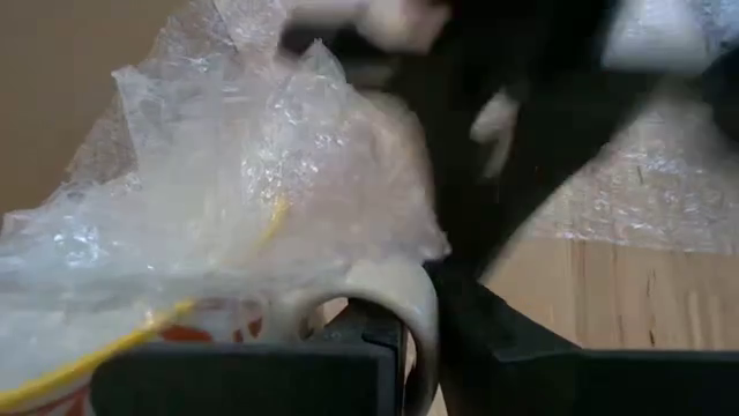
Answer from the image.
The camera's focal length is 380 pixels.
Q1. From this vantage point, how far off is pixel (507, 294)? Reply in plain English.
A1. The distance between the lens and pixel (507, 294) is 0.21 m.

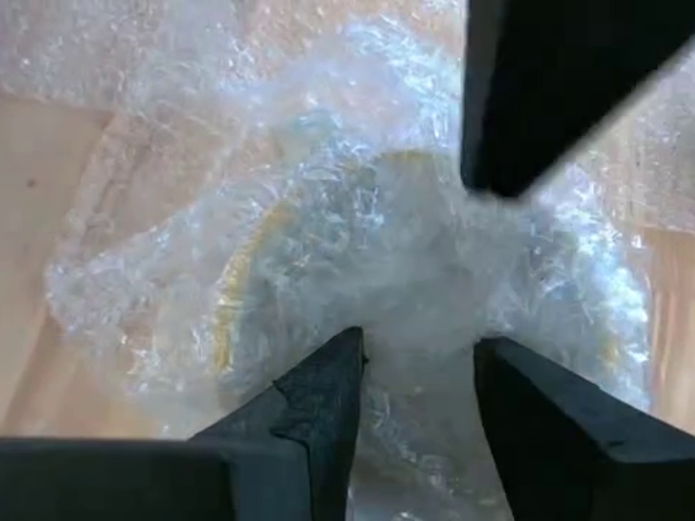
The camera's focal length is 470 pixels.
Q2. From this vantage point, how far off is pixel (666, 404)? Reply in plain English.
A2. The distance between the lens and pixel (666, 404) is 0.20 m.

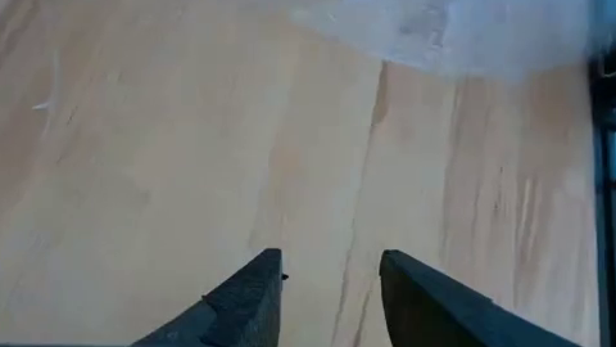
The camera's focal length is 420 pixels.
Q3. From this vantage point, how far off is pixel (163, 216)? Reply in plain English.
A3. The distance between the lens and pixel (163, 216) is 0.16 m.

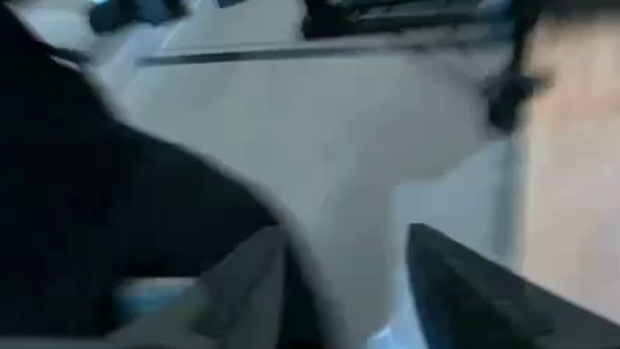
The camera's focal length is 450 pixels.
Q4. From this vantage point, how far off is pixel (563, 96)? Reply in plain English.
A4. The distance between the lens and pixel (563, 96) is 0.38 m.

